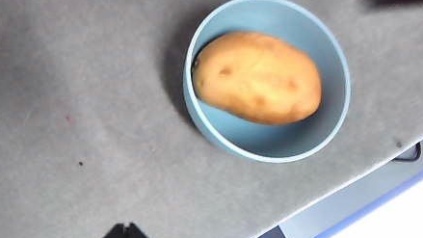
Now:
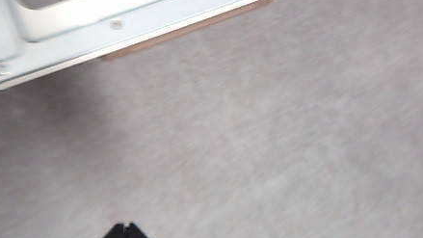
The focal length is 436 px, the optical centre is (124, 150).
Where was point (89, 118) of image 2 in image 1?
[45, 32]
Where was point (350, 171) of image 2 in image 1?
hidden
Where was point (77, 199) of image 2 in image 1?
[34, 102]
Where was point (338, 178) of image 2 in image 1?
hidden
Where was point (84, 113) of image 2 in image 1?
[40, 27]
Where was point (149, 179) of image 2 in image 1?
[100, 87]
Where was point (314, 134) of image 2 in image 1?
hidden
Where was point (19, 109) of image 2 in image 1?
out of view
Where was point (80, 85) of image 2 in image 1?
[36, 3]
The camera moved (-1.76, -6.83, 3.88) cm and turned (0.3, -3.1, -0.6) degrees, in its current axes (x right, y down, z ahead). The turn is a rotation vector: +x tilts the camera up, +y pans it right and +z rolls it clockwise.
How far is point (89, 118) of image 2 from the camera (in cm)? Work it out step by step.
Match in image 1: (45, 32)
Lens distortion: small
With the camera's turn undone = (45, 32) rotated by (-0.3, 3.1, 0.6) degrees = (70, 35)
Disparity in y = 35 - 118 = -83 px
Pixels from centre = 35 - 150 = -115 px
Depth = (focal length × move down - pixels from centre × move ahead) / disparity = (436 × (-6.83) - (-115) × 3.88) / (-83) = (-2977.88 - (-446.2)) / (-83) = -2531.68 / (-83) = 30.5 cm
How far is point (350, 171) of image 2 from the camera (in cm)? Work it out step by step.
Match in image 1: hidden, so can't triangulate
Depth ≈ 32.1 cm
